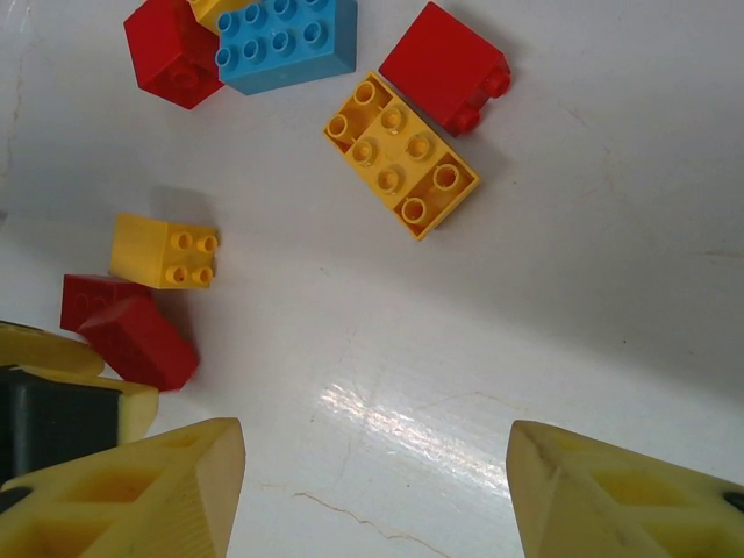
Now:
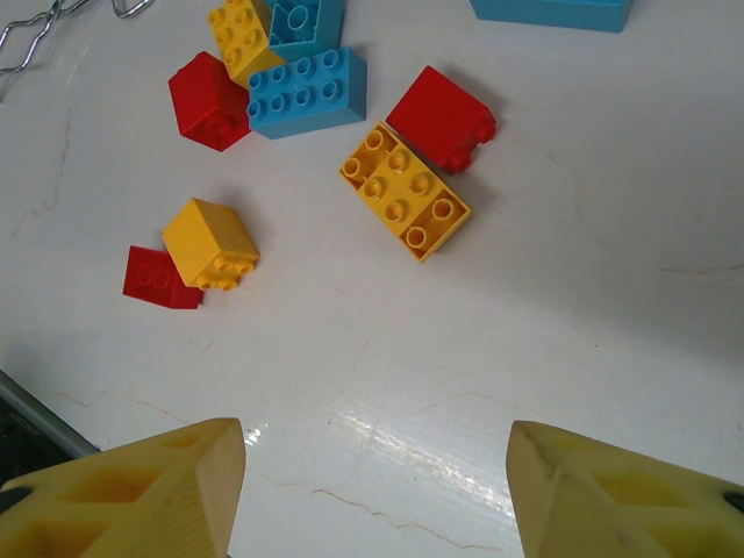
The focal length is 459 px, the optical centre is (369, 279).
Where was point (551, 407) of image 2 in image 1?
[568, 411]
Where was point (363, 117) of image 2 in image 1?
[352, 68]
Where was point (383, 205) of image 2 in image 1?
[374, 171]
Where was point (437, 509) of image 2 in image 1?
[433, 521]
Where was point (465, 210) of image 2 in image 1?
[473, 179]
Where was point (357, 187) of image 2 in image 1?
[344, 150]
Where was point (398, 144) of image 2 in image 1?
[393, 99]
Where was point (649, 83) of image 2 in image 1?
[704, 21]
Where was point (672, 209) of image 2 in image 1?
[725, 180]
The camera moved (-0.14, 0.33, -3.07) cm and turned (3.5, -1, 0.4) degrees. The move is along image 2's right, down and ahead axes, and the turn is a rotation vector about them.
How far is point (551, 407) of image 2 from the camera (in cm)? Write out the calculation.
Same point in image 1: (568, 411)
Lens distortion: small
With the camera's turn undone = (568, 411) rotated by (-3.5, 1, -0.4) degrees = (583, 442)
Parallax in y = 442 - 407 = 35 px
Pixels from centre = 442 - 279 = 163 px
Depth = (focal length * move down - pixels from centre * move ahead) / parallax = (459 * 0.33 - 163 * (-3.07)) / 35 = (151.47 - (-500.41)) / 35 = 651.88 / 35 = 18.6 cm
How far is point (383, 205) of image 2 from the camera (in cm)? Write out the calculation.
Same point in image 1: (374, 171)
Lens distortion: small
With the camera's turn undone = (374, 171) rotated by (-3.5, 1, -0.4) degrees = (381, 200)
Parallax in y = 200 - 205 = -5 px, too small to triangulate
Depth by eye ~ 20.9 cm
